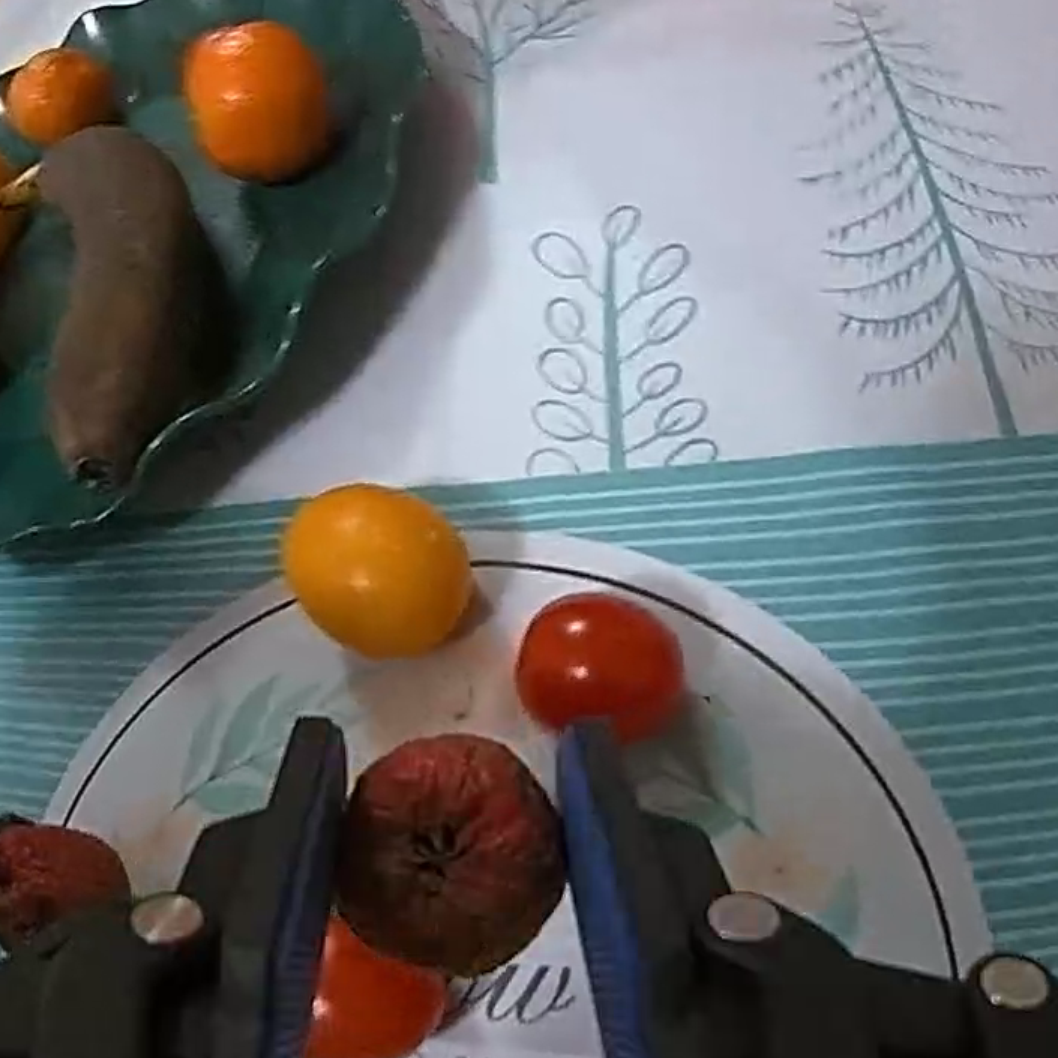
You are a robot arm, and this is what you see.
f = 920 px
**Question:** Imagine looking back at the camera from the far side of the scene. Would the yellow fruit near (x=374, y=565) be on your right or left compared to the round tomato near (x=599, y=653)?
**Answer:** right

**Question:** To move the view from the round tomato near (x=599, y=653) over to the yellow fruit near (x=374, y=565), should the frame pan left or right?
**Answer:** left

